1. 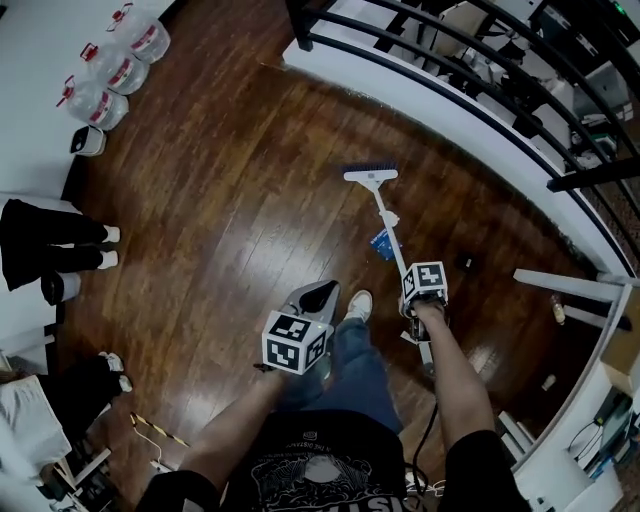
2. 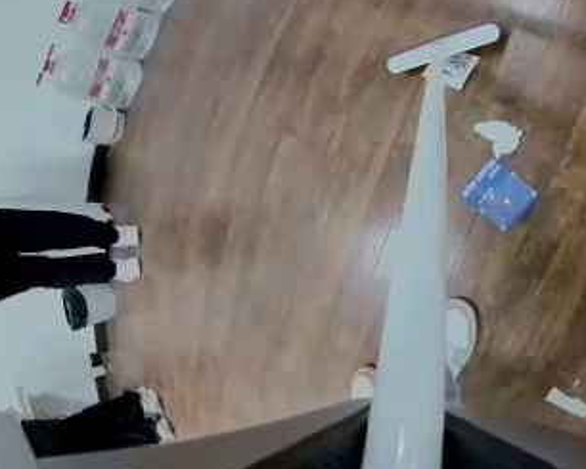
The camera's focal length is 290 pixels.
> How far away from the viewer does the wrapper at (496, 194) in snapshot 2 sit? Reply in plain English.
Seen from the camera, the wrapper at (496, 194) in snapshot 2 lies at a depth of 0.443 metres.
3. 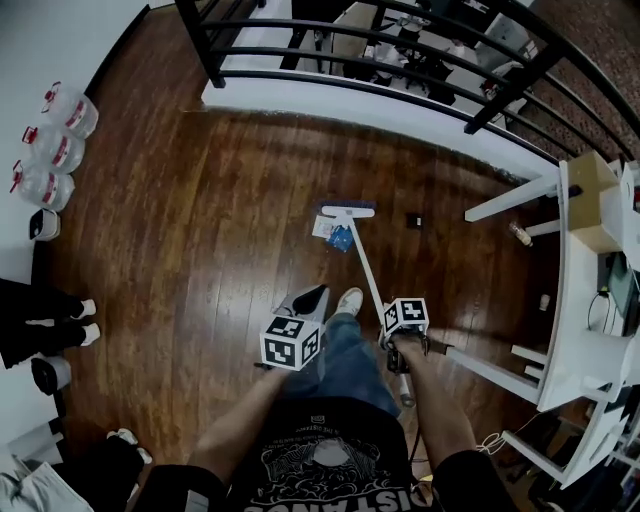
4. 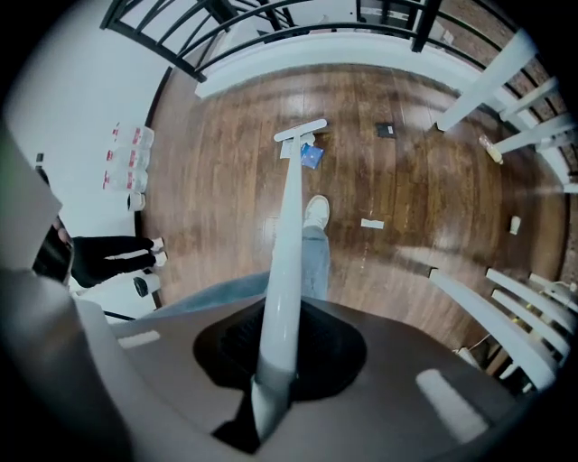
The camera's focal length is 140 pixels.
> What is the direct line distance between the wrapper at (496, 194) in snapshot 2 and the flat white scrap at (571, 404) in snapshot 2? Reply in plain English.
As the crow flies, the wrapper at (496, 194) in snapshot 2 to the flat white scrap at (571, 404) in snapshot 2 is 0.471 metres.
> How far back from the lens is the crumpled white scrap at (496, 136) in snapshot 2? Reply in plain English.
The crumpled white scrap at (496, 136) in snapshot 2 is at a depth of 0.443 metres.
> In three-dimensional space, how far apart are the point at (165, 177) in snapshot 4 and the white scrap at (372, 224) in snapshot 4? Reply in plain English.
From the point at (165, 177) in snapshot 4 to the white scrap at (372, 224) in snapshot 4 it is 1.655 metres.
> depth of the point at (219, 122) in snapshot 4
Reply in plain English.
From where the picture was taken, the point at (219, 122) in snapshot 4 is about 0.735 metres away.
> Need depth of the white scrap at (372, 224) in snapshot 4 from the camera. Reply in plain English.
Relative to the camera, the white scrap at (372, 224) in snapshot 4 sits at a depth of 0.541 metres.
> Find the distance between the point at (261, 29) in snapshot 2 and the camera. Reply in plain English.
The point at (261, 29) in snapshot 2 is at a depth of 0.908 metres.
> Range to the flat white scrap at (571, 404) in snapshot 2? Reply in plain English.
The flat white scrap at (571, 404) in snapshot 2 has a depth from the camera of 0.326 metres.
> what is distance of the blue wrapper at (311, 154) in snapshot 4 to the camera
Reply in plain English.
The estimated depth of the blue wrapper at (311, 154) in snapshot 4 from the camera is 0.587 metres.
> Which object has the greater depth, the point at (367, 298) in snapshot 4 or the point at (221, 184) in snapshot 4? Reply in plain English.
Comparing the point at (221, 184) in snapshot 4 and the point at (367, 298) in snapshot 4, the more distant object is the point at (221, 184) in snapshot 4.
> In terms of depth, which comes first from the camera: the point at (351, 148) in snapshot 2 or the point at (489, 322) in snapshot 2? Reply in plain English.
For the point at (351, 148) in snapshot 2 versus the point at (489, 322) in snapshot 2, closer to the camera is the point at (489, 322) in snapshot 2.
